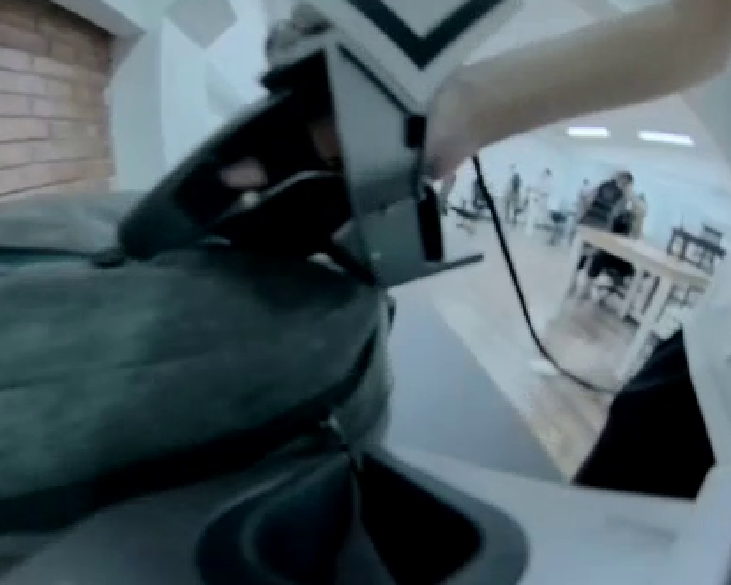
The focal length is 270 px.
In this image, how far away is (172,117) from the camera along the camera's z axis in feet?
2.306

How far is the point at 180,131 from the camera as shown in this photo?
0.771 meters

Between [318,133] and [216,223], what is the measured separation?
0.052m

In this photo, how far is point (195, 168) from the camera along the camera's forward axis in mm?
79

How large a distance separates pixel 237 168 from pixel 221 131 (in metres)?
0.014

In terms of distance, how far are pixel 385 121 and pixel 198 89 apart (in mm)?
1315

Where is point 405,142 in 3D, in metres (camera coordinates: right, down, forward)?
(0.012, -0.045, 0.075)

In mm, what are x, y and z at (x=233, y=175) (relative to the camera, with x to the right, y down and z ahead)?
(-46, -43, 86)

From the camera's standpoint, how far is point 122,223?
0.090 meters

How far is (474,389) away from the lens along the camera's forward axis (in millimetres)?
176

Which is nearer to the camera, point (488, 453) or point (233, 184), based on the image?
point (233, 184)

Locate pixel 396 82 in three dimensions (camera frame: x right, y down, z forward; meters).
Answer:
(0.009, -0.057, 0.063)

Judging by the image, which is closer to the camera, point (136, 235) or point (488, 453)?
point (136, 235)

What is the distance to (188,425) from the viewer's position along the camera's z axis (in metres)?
0.083

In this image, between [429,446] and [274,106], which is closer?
[274,106]

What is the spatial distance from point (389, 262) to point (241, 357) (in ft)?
0.253

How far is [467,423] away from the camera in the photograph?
0.147 metres

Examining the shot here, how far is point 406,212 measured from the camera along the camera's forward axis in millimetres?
110

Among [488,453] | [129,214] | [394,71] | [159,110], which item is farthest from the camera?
[159,110]

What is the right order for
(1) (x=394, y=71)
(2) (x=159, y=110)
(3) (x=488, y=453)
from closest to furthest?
(1) (x=394, y=71) < (3) (x=488, y=453) < (2) (x=159, y=110)

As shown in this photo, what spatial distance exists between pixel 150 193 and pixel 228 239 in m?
0.037

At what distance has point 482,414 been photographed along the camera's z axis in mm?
155

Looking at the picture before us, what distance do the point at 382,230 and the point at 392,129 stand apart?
47 millimetres
